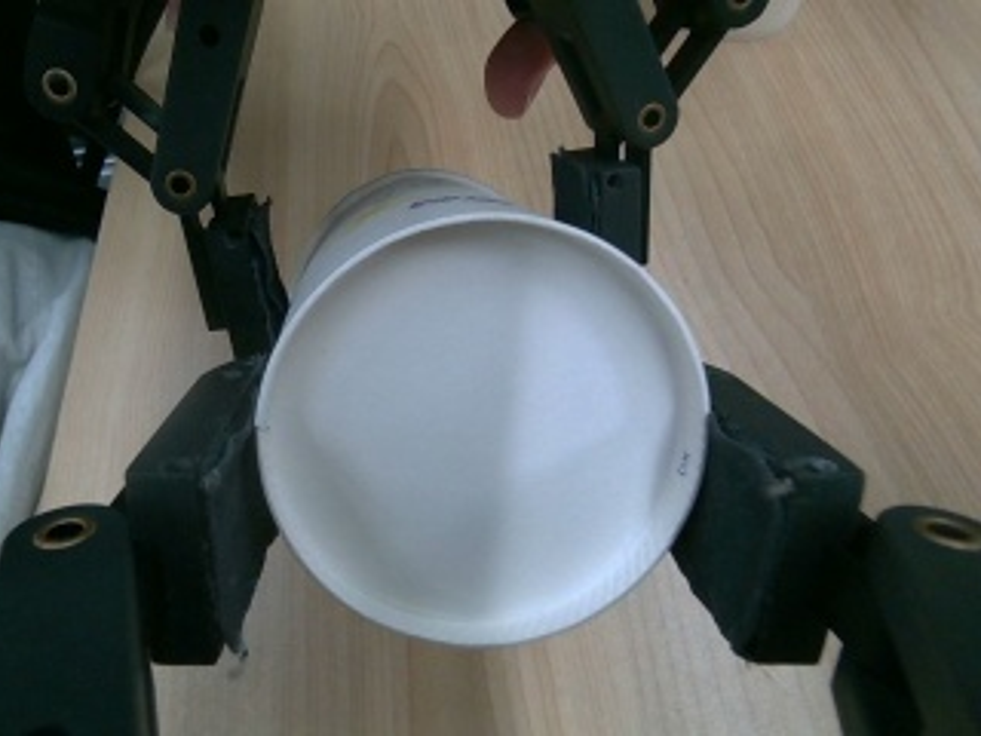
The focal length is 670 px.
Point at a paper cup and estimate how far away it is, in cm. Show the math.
Pixel: (485, 403)
Edge pixels: (283, 336), (681, 519)
Span in the image = √((681 − 283)² + (519 − 336)²) = 438 px
Real span ≈ 5.3 cm
Distance from the camera = focal length × real span / span in the image = 670 × 5.3 / 438 = 8.1 cm
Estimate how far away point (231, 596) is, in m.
0.074
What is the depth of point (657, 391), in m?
0.080
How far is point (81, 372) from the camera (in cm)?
23.9
